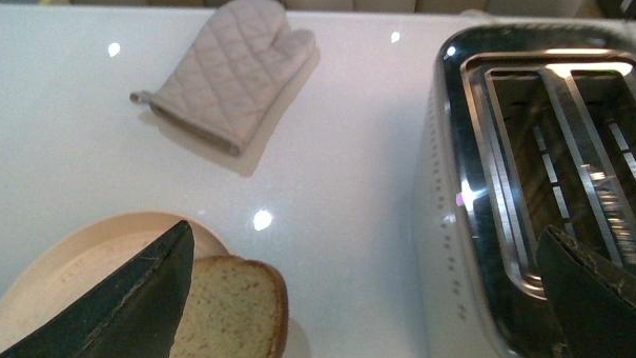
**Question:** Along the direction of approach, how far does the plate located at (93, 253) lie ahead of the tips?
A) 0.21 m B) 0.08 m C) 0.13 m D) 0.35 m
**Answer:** A)

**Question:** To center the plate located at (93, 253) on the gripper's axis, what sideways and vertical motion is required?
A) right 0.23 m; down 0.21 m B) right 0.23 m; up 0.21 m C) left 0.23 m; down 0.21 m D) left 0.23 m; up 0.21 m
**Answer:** C)

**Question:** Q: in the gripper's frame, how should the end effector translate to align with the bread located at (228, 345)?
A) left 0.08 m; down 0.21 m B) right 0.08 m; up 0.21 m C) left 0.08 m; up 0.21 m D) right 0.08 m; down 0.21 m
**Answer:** A)

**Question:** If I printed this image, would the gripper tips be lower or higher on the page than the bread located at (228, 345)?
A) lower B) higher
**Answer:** B)

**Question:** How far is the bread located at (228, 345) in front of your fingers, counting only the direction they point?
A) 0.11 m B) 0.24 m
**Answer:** A)

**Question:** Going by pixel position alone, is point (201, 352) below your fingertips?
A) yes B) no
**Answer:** A)

